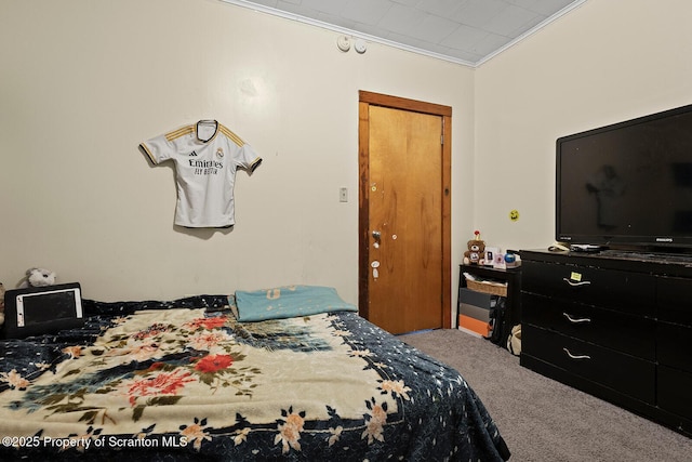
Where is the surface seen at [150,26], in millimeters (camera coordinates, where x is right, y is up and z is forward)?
(-1260, 1320, 2107)

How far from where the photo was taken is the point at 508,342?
255cm

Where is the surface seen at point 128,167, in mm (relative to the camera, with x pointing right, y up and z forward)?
(-1376, 403, 2061)

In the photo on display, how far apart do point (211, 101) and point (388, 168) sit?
4.88 ft

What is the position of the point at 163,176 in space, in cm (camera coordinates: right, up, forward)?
(-119, 35, 214)

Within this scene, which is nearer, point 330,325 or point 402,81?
point 330,325

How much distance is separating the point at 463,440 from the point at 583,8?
2.92 metres

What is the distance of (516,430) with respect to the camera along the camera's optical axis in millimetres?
1601

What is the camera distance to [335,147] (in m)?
2.64

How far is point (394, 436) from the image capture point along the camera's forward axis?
37.0 inches

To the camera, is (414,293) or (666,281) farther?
(414,293)

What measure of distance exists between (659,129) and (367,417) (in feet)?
7.12

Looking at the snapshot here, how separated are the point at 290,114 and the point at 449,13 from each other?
1424 millimetres

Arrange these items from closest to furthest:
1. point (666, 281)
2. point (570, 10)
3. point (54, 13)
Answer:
1. point (666, 281)
2. point (54, 13)
3. point (570, 10)

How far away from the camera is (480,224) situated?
3.22 metres

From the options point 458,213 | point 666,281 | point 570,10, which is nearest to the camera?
point 666,281

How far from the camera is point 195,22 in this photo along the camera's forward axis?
2.21 meters

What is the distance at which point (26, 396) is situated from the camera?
102 centimetres

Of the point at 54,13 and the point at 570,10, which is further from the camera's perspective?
the point at 570,10

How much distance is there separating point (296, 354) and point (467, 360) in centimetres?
160

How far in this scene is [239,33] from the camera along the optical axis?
2.32 metres

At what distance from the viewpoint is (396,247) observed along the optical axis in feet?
9.54

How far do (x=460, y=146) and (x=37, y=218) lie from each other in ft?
10.8
